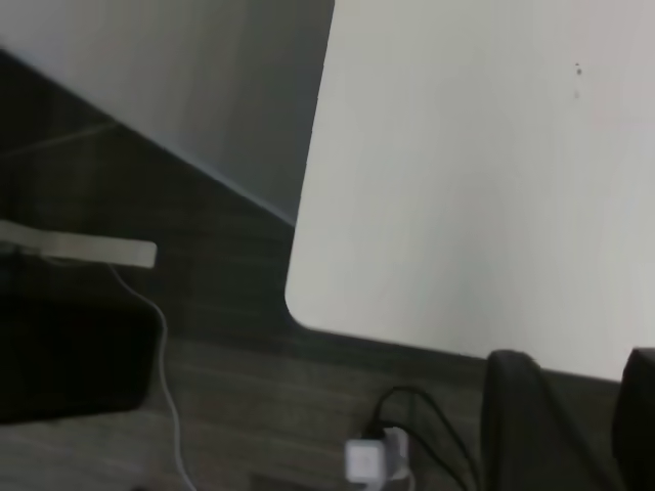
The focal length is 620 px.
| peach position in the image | not in the image |
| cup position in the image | not in this picture |
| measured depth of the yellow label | not in the image |
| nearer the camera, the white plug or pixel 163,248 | the white plug |
